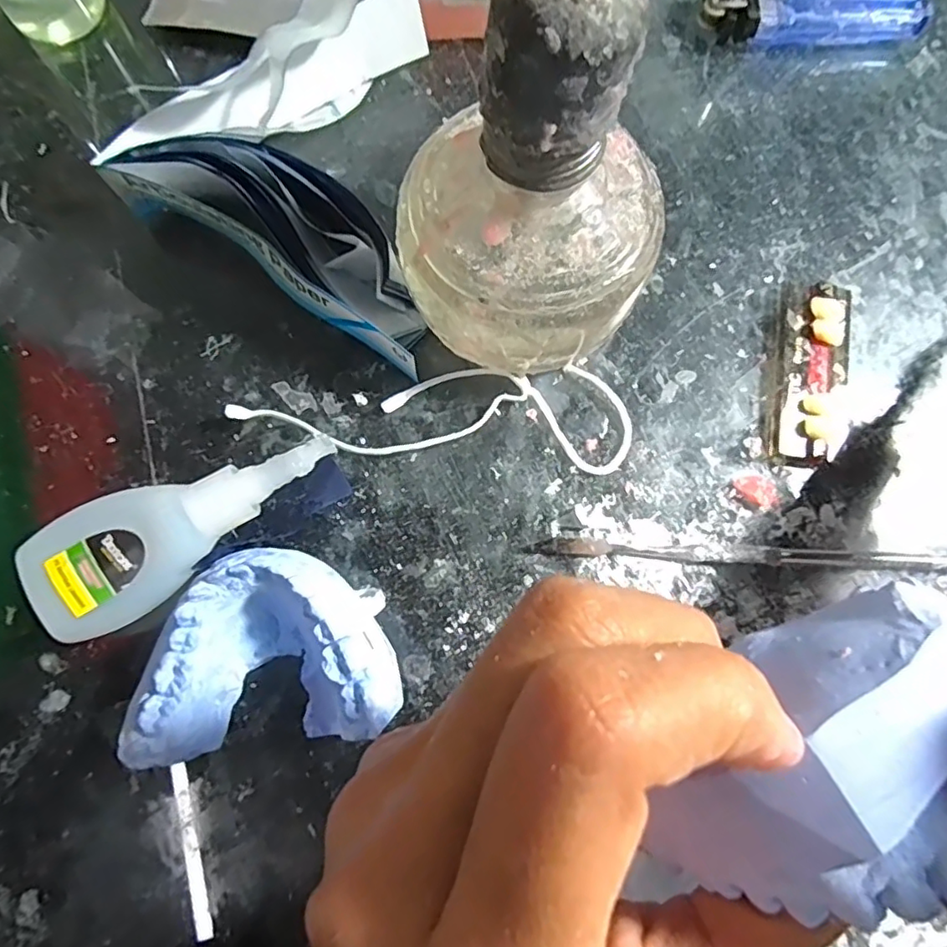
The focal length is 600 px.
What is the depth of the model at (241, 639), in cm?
16.8
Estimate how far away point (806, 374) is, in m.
0.19
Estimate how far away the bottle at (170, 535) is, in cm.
17.7
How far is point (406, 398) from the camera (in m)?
0.18
